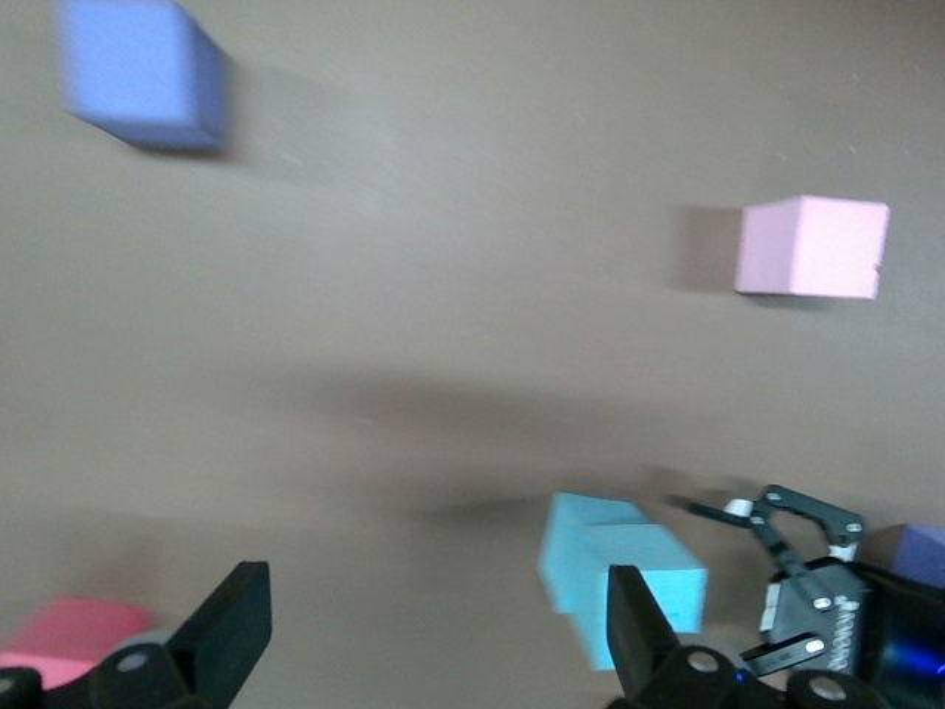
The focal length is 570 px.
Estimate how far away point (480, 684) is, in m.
0.446
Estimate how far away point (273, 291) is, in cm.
38.0
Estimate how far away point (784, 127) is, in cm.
40.4
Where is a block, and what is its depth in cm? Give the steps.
Position in the image: (808, 244)
Endpoints: (810, 294), (814, 197)
Span in pixels = √((814 - 810)² + (294 - 197)²) = 97 px
Actual span ≈ 5.9 cm
Depth = focal length × actual span / span in pixels = 570 × 5.9 / 97 = 34.7 cm
